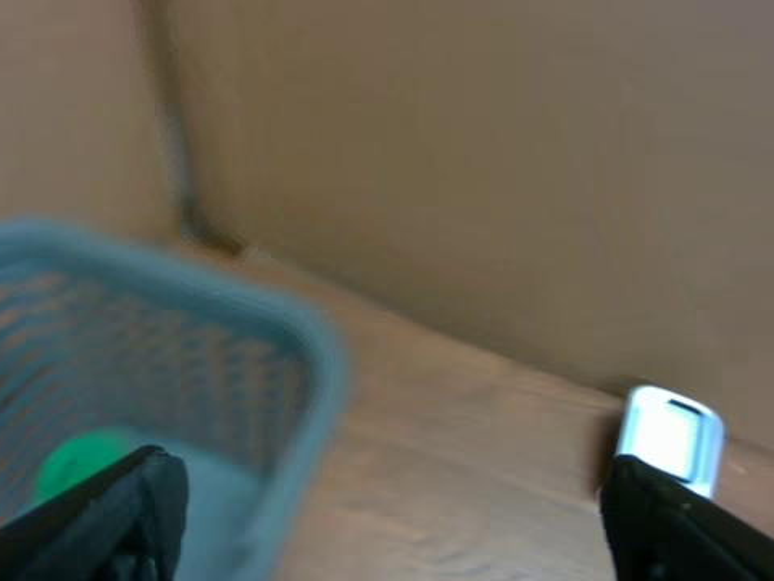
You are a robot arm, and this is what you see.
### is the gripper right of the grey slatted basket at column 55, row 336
Yes.

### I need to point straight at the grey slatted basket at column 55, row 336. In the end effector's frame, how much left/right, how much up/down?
11.2 in to the left, then 6.1 in down.

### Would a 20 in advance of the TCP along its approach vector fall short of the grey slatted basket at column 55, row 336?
No.

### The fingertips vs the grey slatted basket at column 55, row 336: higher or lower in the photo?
Lower.

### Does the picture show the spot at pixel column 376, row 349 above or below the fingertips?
Above.

